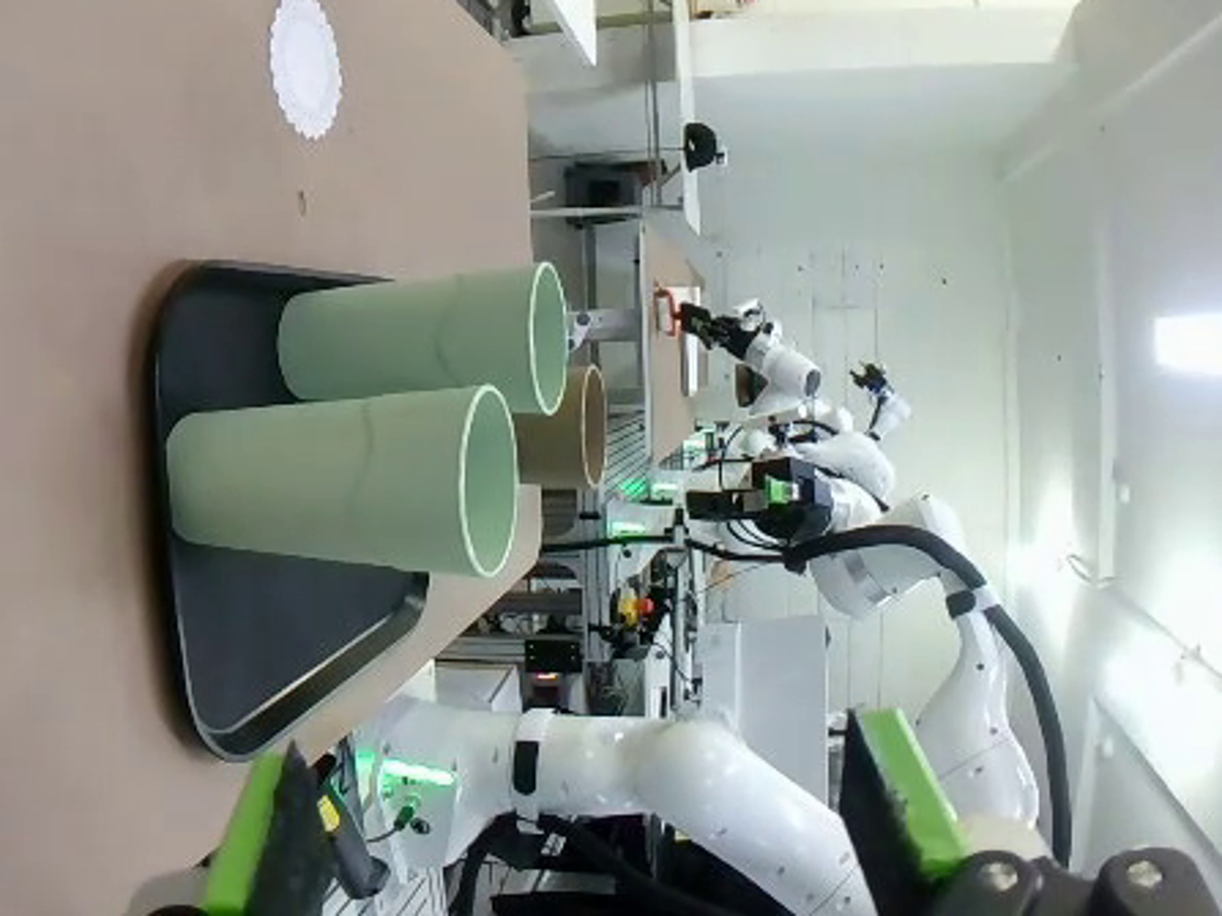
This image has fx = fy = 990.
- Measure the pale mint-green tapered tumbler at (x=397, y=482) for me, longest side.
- about 0.170 m
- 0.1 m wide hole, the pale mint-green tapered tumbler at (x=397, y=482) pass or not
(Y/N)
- Y
